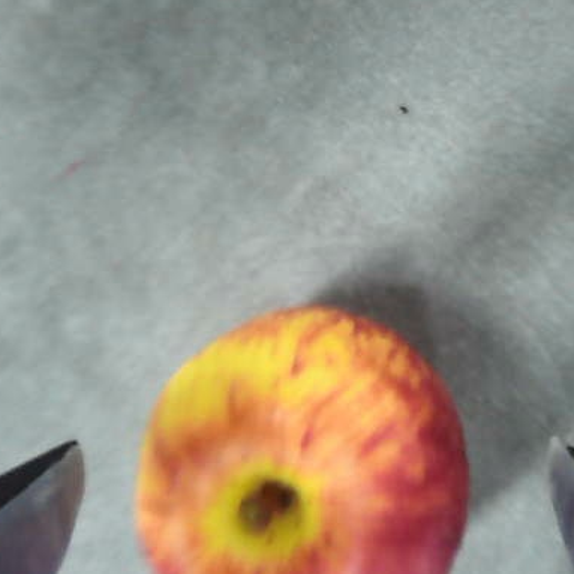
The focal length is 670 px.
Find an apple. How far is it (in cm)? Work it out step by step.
Location: (304, 480)
Edges: (137, 516), (463, 451)
Size in pixels = √((463 - 137)² + (516 - 451)²) = 332 px
True size ≈ 6.8 cm
Distance = focal length × true size / size in pixels = 670 × 6.8 / 332 = 13.7 cm
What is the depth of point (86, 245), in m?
0.20
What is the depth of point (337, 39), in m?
0.18
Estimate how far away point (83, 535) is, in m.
0.20
